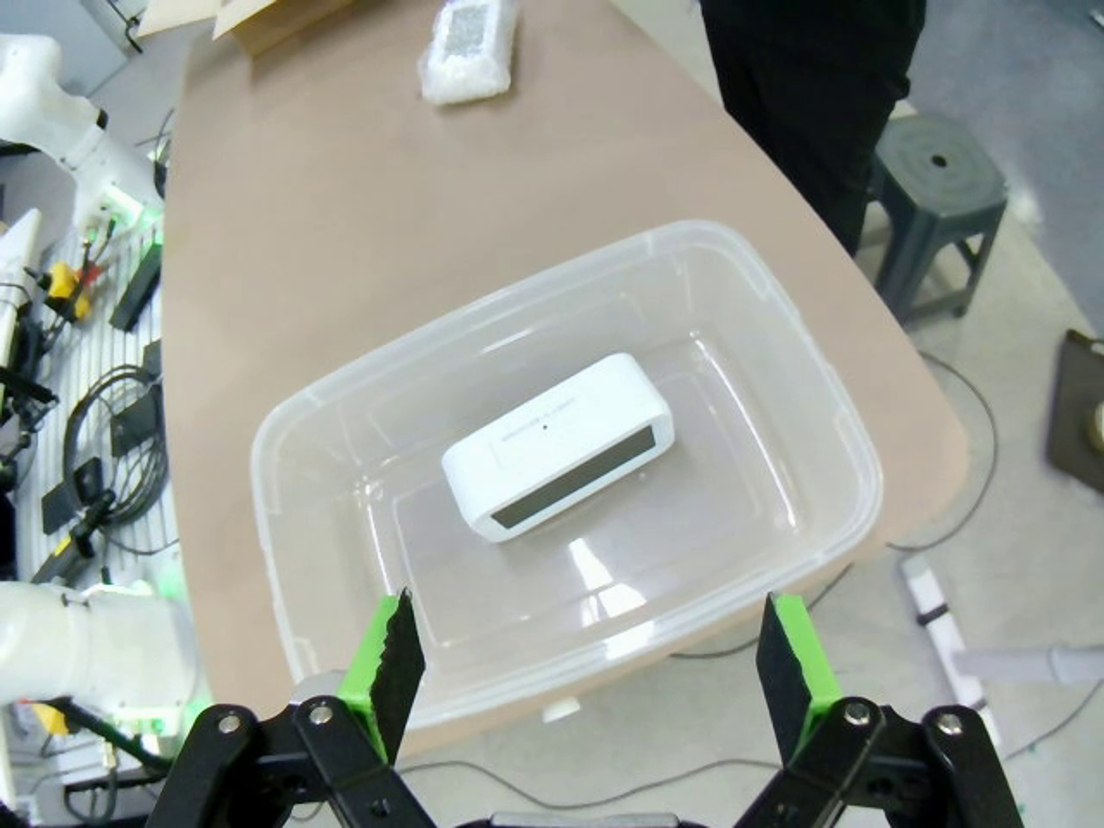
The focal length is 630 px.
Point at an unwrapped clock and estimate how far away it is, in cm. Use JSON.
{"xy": [558, 445], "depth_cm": 35.1}
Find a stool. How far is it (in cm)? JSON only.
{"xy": [942, 181], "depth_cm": 97.2}
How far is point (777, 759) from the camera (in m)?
1.074
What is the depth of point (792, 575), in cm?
27.1
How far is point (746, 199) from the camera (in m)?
0.469
